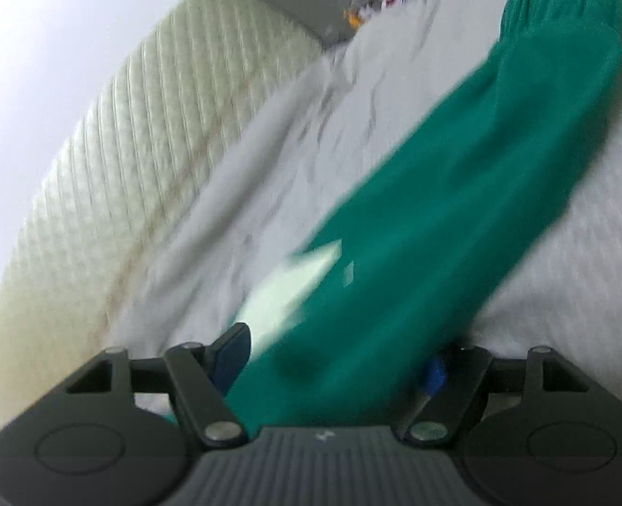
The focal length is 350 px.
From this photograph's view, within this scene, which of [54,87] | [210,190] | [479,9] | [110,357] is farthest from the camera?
[54,87]

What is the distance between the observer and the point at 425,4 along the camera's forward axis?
1.184 feet

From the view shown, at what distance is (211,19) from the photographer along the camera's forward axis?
86.1cm

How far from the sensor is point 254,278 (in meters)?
0.38

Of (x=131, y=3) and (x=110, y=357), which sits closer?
(x=110, y=357)

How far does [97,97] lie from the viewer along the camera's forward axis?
80.3cm

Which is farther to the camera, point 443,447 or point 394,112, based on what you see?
point 394,112

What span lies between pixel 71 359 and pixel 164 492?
42.65 inches

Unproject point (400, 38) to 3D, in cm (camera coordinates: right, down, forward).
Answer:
(11.5, -28.0, 38.1)

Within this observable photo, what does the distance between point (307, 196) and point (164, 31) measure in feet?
2.85

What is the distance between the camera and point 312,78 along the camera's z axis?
0.58 m

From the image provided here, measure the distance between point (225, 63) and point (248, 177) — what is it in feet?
1.82

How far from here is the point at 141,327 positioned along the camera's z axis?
1.746 feet

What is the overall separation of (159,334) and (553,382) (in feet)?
1.86

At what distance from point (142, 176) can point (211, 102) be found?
28.3 cm

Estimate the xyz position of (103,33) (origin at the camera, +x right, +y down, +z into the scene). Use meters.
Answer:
(-0.714, -0.727, 0.843)

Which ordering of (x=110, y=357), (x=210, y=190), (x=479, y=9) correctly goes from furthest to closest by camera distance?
(x=210, y=190) → (x=479, y=9) → (x=110, y=357)

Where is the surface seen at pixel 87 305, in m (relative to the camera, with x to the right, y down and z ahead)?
(-0.643, 0.155, 0.838)

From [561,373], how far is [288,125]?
0.58 m

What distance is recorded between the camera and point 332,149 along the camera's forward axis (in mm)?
403

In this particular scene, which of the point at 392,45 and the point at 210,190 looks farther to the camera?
the point at 210,190

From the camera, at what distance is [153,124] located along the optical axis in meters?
0.84

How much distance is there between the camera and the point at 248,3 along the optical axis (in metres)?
0.89
